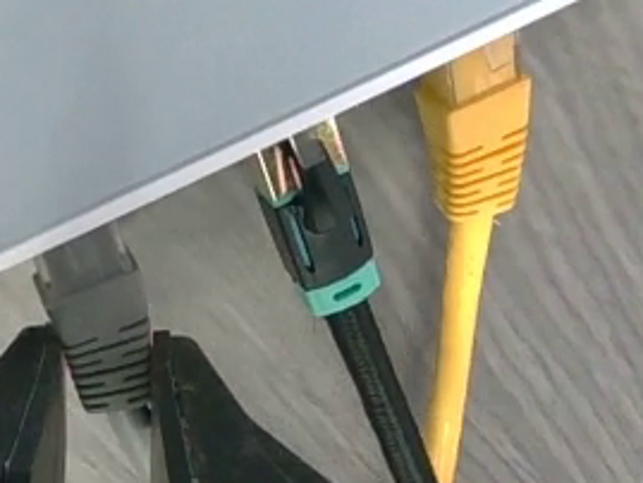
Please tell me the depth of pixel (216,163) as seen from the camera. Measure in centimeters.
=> about 12.6 centimeters
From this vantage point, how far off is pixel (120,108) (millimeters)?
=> about 119 millimeters
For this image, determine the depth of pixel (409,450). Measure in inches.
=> about 7.8 inches
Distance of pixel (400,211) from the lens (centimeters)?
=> about 18.1 centimeters
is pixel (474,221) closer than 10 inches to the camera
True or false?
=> true
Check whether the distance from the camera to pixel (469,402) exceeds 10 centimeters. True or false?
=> true
